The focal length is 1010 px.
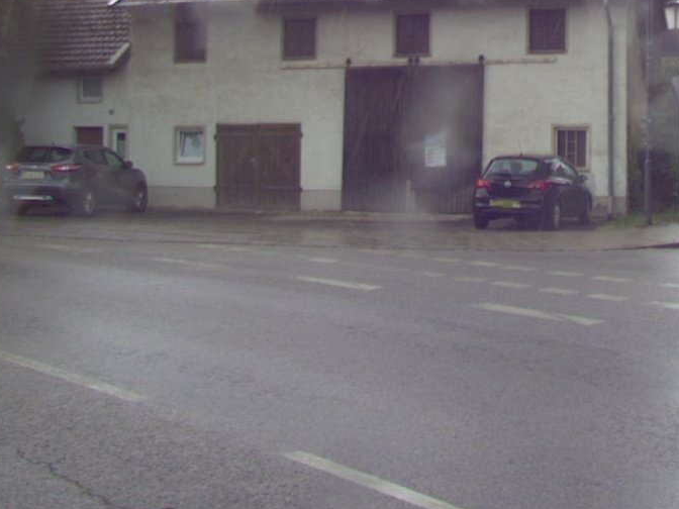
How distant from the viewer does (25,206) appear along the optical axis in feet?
74.5

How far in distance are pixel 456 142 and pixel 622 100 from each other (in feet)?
13.5

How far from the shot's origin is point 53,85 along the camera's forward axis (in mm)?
28628

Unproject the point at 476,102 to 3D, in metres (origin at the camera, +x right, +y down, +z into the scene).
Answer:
(3.31, -3.56, 23.91)

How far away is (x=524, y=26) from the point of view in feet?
76.7

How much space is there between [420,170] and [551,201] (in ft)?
20.6

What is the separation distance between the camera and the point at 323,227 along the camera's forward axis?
69.7 ft

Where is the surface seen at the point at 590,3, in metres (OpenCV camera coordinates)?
(5.88, -5.69, 22.71)

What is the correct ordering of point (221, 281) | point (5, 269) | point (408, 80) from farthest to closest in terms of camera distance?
point (408, 80), point (5, 269), point (221, 281)

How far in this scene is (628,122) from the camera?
75.2 feet

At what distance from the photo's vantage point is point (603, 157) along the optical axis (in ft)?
75.0

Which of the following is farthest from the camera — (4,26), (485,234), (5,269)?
(4,26)

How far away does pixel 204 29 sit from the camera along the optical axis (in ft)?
87.5

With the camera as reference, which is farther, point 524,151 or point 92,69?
point 92,69

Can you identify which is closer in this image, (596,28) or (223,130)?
(596,28)

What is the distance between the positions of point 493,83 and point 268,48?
6.03m

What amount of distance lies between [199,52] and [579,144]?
1037cm

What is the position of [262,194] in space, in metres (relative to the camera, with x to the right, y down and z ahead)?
(-1.92, -1.54, 26.34)

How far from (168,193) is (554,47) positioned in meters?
10.9

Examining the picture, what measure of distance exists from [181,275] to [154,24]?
16301 mm

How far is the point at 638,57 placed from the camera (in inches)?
979

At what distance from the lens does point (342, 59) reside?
994 inches
